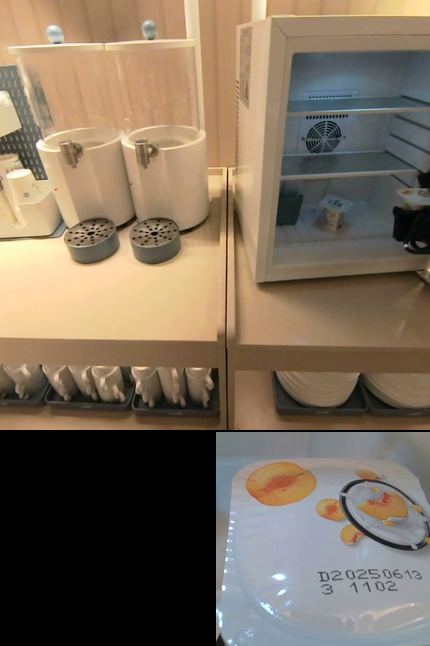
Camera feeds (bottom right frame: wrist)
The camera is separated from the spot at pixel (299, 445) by 0.272 m.
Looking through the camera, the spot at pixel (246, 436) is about 0.244 m away.
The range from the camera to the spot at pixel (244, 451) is 0.254 m.
